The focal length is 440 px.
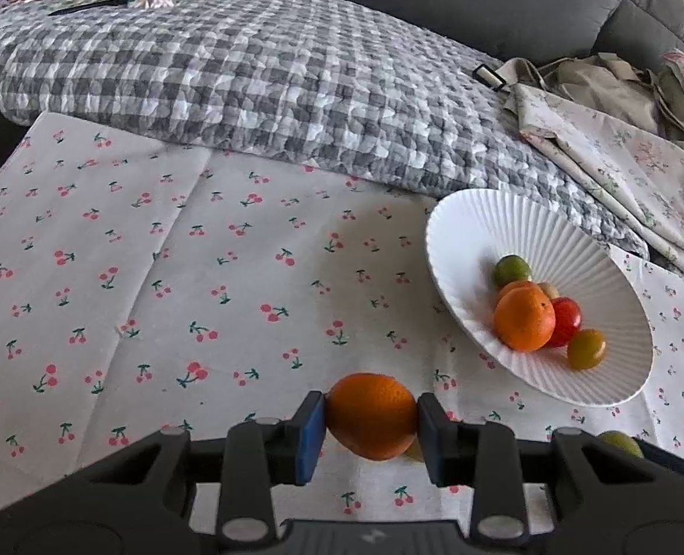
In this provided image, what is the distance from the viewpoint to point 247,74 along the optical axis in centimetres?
36.5

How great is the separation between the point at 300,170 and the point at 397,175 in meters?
0.09

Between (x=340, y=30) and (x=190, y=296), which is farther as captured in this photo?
(x=340, y=30)

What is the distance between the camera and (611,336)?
310 mm

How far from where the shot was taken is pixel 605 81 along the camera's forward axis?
61.1cm

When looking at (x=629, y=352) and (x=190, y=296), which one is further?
(x=629, y=352)

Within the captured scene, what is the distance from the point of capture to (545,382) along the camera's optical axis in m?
0.25

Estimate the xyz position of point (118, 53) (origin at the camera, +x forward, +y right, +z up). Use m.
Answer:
(0.341, -0.219, 0.218)

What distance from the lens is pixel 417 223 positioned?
0.37m

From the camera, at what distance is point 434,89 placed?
446mm

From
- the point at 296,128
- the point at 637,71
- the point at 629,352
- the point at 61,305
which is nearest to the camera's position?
the point at 61,305

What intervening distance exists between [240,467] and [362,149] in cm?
33.6

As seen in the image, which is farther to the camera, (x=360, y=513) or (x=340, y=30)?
(x=340, y=30)

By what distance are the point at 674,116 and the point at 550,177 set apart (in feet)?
1.47

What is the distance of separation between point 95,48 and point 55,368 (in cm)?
32.0

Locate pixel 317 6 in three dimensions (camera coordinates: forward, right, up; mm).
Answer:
(618, -47, 448)

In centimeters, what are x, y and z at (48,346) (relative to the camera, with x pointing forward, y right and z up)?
(21.3, -17.5, -3.8)

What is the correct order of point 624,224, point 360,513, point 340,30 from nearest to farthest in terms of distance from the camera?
point 360,513 → point 624,224 → point 340,30

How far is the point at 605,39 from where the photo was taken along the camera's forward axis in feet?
2.34

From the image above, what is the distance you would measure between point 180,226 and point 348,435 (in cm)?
22.5

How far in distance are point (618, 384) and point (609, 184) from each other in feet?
0.91

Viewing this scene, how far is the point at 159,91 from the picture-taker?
345mm

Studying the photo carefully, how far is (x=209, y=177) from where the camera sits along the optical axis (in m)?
0.34
